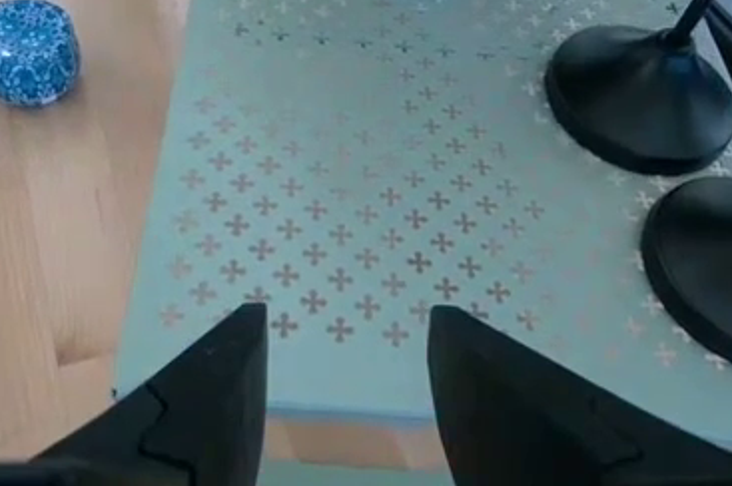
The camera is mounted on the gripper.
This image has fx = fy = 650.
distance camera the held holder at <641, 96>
22.0 centimetres

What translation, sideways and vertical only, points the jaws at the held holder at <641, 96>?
right: 10.8 centimetres and up: 1.9 centimetres

